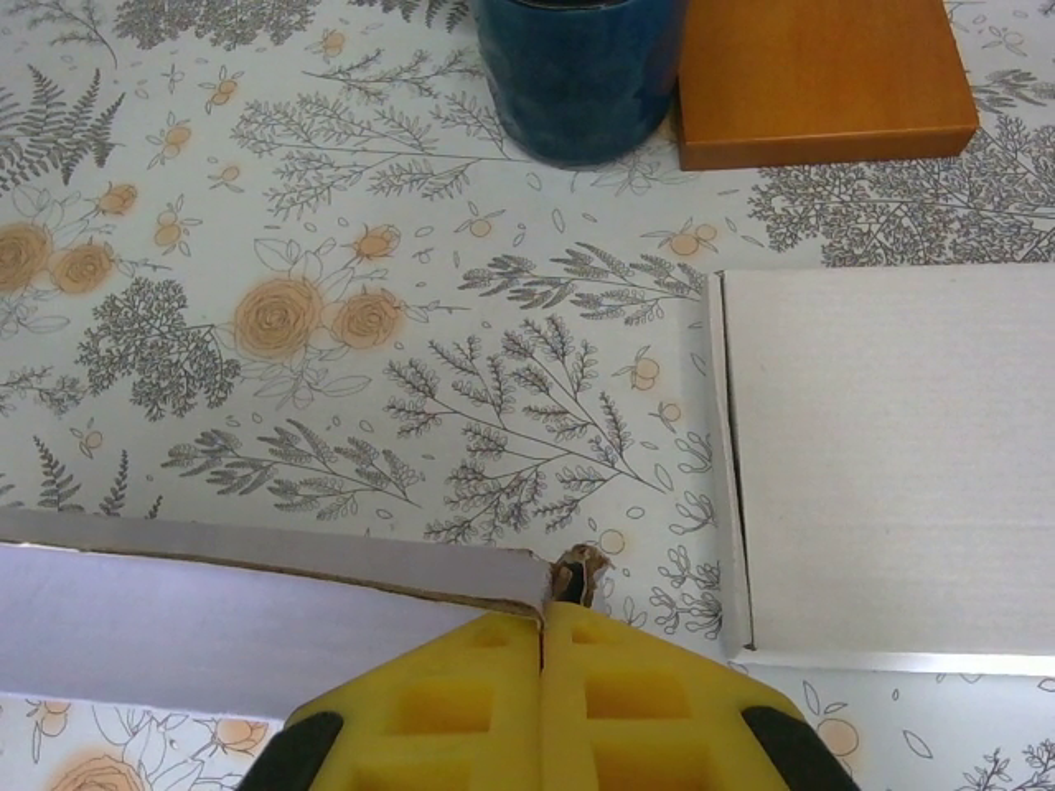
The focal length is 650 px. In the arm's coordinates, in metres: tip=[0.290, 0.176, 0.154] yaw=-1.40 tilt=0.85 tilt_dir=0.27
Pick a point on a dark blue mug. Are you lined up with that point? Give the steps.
Dark blue mug: pixel (577, 74)
Where the gripper would land if lowered straight down: (583, 656)
Gap right in the picture ≈ 0.011 m
Gap up in the picture ≈ 0.200 m
Picture right, in the arm's axes = (cos(yaw), sin(yaw)) = (cos(-1.40), sin(-1.40)) = (0.170, -0.985)
Picture up, in the arm's axes = (-sin(yaw), cos(yaw)) = (0.985, 0.170)
Move = gap right × picture right + gap up × picture up = 0.011 × (0.170, -0.985) + 0.200 × (0.985, 0.170) = (0.199, 0.023) m
Goal = tip + move = (0.290, 0.176) + (0.199, 0.023) = (0.489, 0.199) m
Distance to move = √(0.199² + 0.023²) = 0.200 m
Lined up (within 0.02 m)? 0.200 ≥ 0.02, so no
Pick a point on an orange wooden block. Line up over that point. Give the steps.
Orange wooden block: pixel (816, 74)
Where the gripper would land if lowered straight down: (583, 656)
Gap right in the picture ≈ 0.115 m
Gap up in the picture ≈ 0.232 m
Picture right, in the arm's axes = (cos(yaw), sin(yaw)) = (cos(-1.40), sin(-1.40)) = (0.170, -0.985)
Picture up, in the arm's axes = (-sin(yaw), cos(yaw)) = (0.985, 0.170)
Move = gap right × picture right + gap up × picture up = 0.115 × (0.170, -0.985) + 0.232 × (0.985, 0.170) = (0.248, -0.074) m
Goal = tip + move = (0.290, 0.176) + (0.248, -0.074) = (0.538, 0.102) m
Distance to move = √(0.248² + (-0.074)²) = 0.259 m
Already lined up (within 0.02 m)? 0.259 ≥ 0.02, so no
